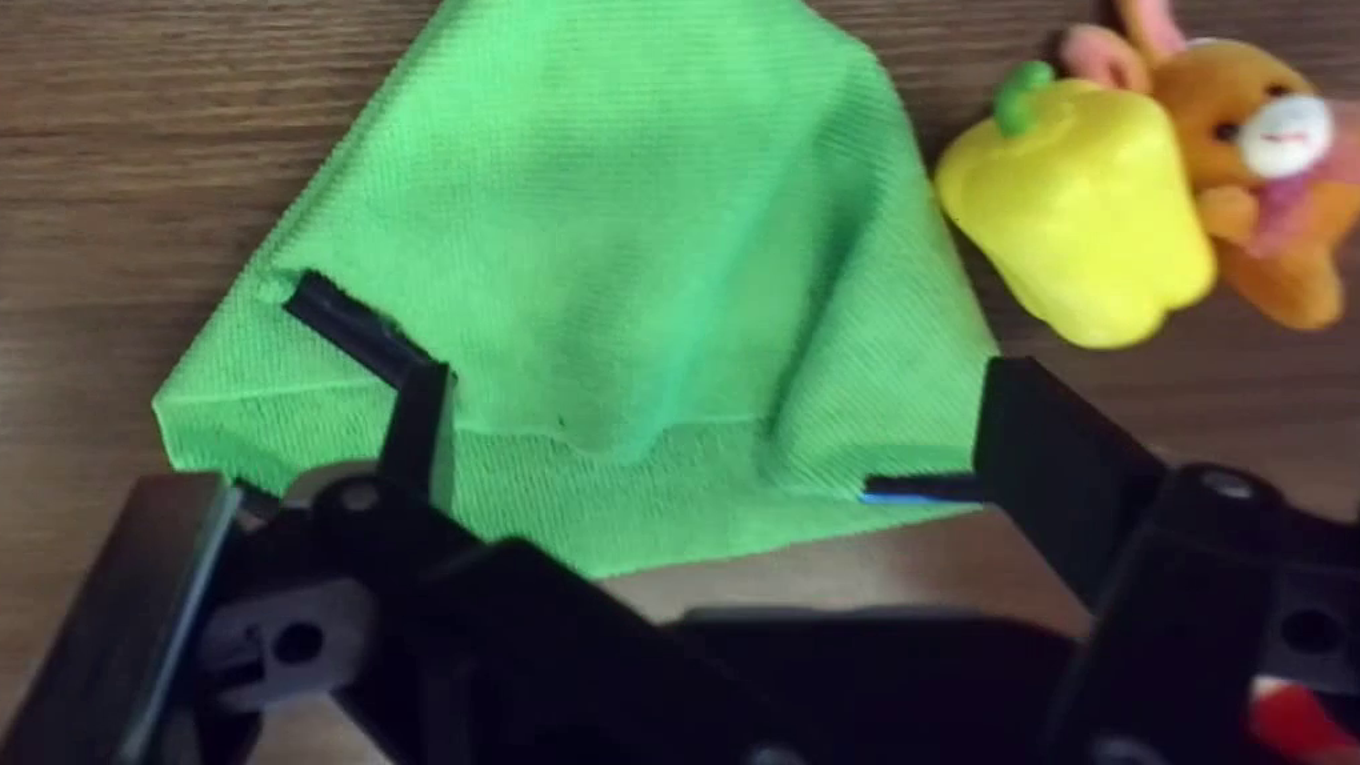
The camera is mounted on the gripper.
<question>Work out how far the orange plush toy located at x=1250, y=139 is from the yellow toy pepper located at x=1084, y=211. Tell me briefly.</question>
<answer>It's about 0.040 metres.</answer>
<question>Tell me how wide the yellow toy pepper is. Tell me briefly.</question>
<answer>I'd put it at 0.066 metres.</answer>
